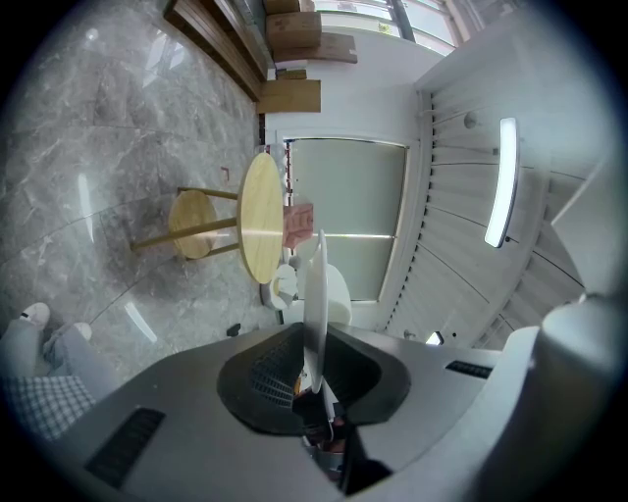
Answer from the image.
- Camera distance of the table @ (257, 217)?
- 0.50 meters
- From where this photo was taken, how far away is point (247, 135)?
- 1.56 meters
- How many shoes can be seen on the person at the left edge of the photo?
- Two shoes can be seen.
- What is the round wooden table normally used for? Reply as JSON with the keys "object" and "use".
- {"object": "round wooden table", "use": "putting things on, or sitting at to eat, drink or work"}
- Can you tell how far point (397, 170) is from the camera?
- 2.20 meters
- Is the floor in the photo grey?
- Yes, it is grey.
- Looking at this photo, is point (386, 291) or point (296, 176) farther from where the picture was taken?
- point (386, 291)
